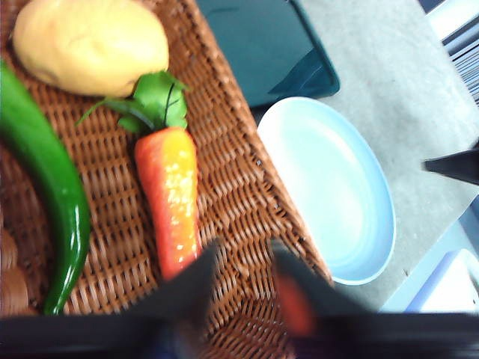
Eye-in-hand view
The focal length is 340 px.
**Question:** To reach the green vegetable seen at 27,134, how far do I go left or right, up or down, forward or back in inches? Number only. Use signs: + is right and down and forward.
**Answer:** (-4.7, -1.2, 2.7)

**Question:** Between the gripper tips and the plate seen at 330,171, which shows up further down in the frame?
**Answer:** the gripper tips

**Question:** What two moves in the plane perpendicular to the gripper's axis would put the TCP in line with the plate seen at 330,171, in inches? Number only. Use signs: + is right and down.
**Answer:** (3.8, 2.1)

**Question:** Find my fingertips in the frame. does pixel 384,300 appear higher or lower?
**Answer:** lower

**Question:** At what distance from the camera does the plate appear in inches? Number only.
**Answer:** 15.2

